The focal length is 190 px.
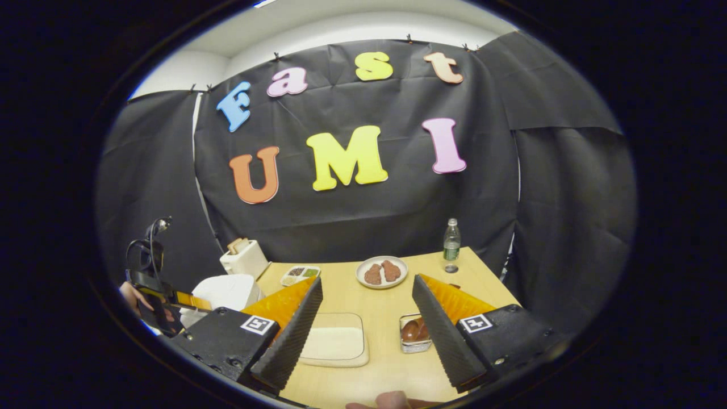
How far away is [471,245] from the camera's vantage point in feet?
2.806

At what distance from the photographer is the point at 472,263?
0.600 metres

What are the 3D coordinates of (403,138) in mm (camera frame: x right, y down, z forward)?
(179, -365, 775)

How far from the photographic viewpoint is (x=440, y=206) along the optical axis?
817mm

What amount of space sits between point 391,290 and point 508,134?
42.14 inches

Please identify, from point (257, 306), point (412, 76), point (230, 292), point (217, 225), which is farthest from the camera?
point (217, 225)

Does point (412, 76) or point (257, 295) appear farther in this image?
point (412, 76)

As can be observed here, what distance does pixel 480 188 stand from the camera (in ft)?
2.586

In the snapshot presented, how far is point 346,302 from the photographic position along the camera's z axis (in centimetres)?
52.7

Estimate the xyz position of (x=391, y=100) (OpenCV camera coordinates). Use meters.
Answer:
(0.128, -0.595, 0.740)

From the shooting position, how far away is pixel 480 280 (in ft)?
1.611

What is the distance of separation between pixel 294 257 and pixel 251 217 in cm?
33.8

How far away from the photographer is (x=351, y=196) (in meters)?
0.830

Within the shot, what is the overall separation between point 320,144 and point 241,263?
2.294ft

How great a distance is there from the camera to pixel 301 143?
79.0 centimetres

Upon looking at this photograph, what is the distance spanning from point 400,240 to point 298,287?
0.776 metres

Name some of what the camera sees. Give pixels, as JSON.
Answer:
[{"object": "white wall", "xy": [351, 30]}, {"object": "wooden table", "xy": [392, 369]}]

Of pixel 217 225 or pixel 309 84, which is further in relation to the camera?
pixel 217 225
